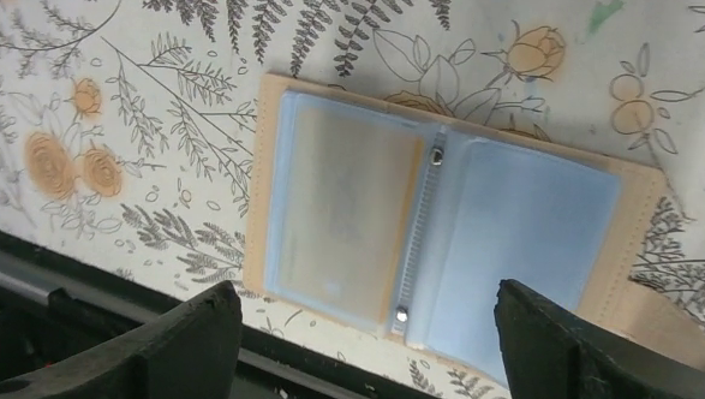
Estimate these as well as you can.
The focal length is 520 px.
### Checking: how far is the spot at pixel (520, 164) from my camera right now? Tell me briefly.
Along the camera's viewing axis, the spot at pixel (520, 164) is 7.2 in out.

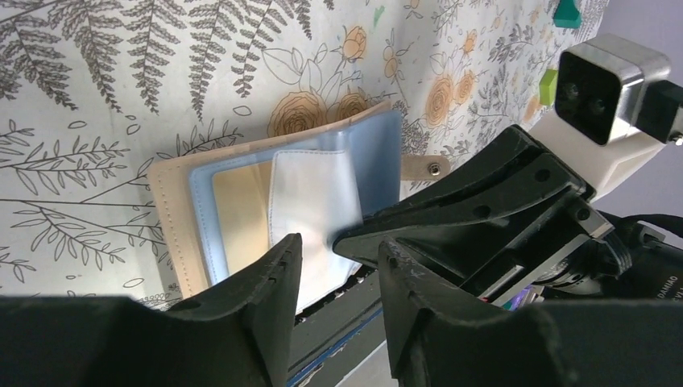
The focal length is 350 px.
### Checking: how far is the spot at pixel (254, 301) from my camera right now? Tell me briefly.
Along the camera's viewing axis, the spot at pixel (254, 301) is 3.0 in out.

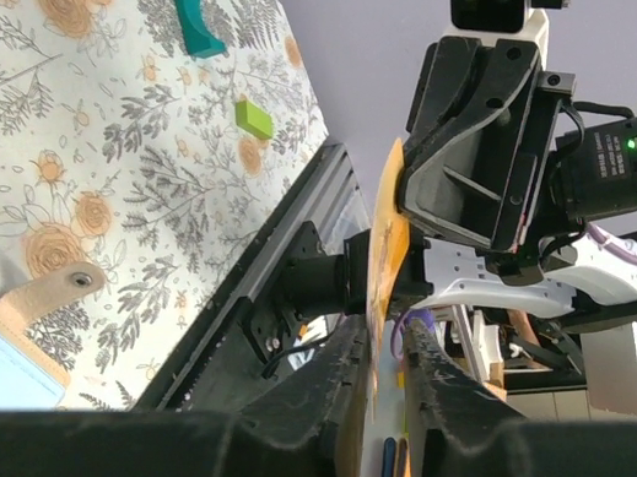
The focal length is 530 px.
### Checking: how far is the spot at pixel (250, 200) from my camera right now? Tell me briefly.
Along the camera's viewing axis, the spot at pixel (250, 200) is 21.7 in out.

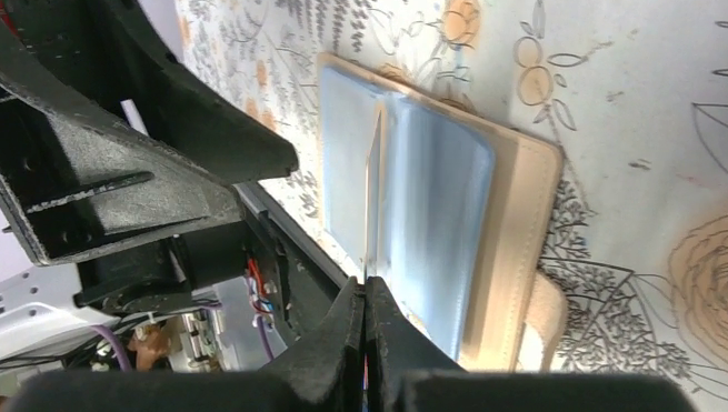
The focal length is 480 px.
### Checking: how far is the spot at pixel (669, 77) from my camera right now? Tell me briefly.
Along the camera's viewing axis, the spot at pixel (669, 77) is 4.3 in out.

